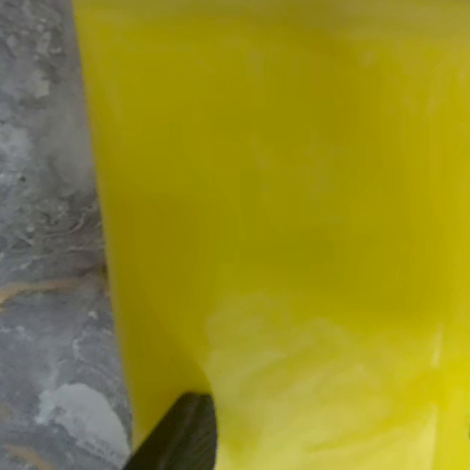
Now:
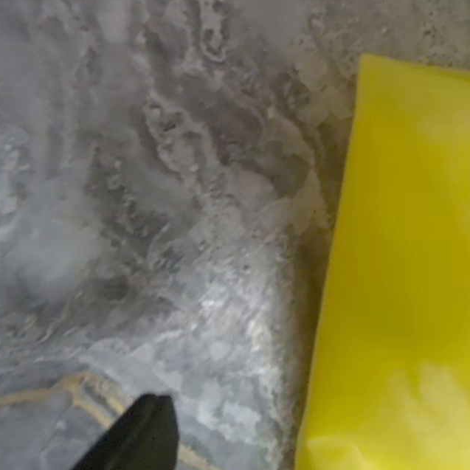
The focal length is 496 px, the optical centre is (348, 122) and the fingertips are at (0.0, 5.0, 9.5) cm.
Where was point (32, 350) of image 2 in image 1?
[65, 239]
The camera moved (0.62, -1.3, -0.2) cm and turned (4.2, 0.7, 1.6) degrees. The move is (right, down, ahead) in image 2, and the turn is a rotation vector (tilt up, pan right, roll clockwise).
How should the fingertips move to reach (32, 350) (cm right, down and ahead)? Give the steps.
In image 1: (65, 239)
Lens distortion: small, but non-square pixels can throw off triangulation
Depth by eye ≈ 10.7 cm
Right of the camera ≈ -6.8 cm
Down from the camera ≈ 4.6 cm
Offset = (right, down, depth) - fingertips = (-6.8, 4.6, 10.7) - (0.0, 5.0, 9.5) = (-6.8, -0.4, 1.2) cm
Between the fingers? no
